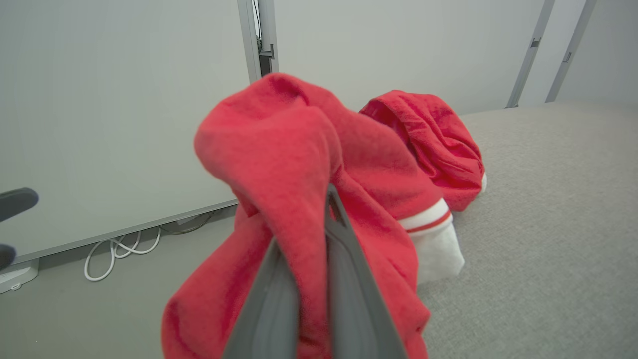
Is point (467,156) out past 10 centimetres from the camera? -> Yes.
